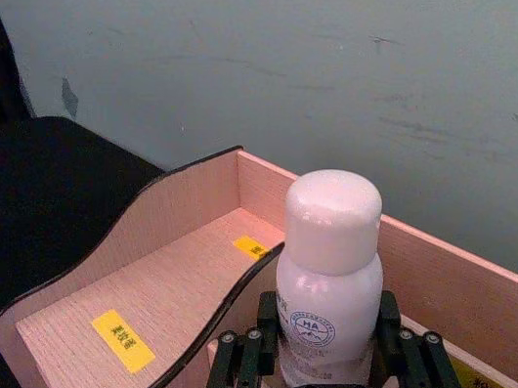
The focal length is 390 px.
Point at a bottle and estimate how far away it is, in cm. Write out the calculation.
Pixel: (329, 276)
Opposite edges: (277, 278), (381, 278)
Span in pixels = 381 - 277 = 104 px
Physical span ≈ 3.7 cm
Distance from the camera = focal length × physical span / span in pixels = 390 × 3.7 / 104 = 13.9 cm
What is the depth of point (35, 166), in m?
0.562
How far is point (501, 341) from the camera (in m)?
0.207
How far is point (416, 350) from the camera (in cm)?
13.3
